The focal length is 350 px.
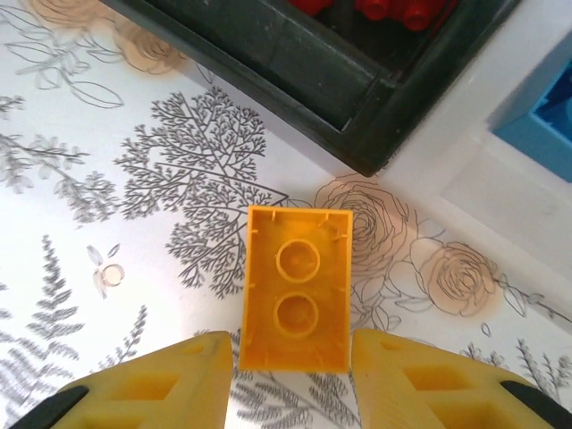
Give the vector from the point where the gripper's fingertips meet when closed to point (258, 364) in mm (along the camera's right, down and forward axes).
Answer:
(-10, 6, 4)

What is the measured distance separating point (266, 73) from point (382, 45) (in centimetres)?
6.2

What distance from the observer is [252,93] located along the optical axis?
10.5 centimetres

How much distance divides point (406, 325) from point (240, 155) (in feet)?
0.284

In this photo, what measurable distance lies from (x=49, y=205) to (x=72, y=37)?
0.217 feet

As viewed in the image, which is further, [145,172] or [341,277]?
[145,172]

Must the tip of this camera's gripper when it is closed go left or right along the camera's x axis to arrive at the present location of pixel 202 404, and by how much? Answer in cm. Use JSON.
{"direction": "left", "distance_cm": 1.8}

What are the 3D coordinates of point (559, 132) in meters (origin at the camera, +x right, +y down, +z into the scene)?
(0.086, -0.026, 0.110)

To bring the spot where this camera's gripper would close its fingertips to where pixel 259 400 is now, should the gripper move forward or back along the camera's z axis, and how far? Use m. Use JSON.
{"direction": "forward", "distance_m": 0.025}

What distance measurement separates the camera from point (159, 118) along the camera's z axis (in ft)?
0.430

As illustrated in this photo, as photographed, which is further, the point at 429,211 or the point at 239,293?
the point at 239,293

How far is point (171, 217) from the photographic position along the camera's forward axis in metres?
0.126

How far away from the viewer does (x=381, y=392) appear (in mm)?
69

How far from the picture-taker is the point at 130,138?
0.424ft

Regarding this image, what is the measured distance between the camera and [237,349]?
12.1 centimetres

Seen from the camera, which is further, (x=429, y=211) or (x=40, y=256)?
(x=40, y=256)

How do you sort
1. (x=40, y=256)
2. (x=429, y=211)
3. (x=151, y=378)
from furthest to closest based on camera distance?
(x=40, y=256) > (x=429, y=211) > (x=151, y=378)

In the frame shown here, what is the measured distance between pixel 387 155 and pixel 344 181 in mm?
36

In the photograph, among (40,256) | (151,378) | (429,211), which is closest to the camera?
(151,378)

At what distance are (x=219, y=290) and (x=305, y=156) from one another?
0.058 meters

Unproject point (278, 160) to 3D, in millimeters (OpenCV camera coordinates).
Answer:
(-4, -20, 131)

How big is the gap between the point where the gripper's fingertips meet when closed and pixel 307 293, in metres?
0.017

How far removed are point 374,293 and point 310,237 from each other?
3.8 centimetres

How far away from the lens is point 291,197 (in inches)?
5.09

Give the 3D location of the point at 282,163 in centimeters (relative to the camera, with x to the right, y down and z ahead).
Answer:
(-0.2, -1.9, 13.1)

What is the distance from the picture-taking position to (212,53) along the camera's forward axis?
10.2 cm

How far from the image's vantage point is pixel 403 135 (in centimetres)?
9.1
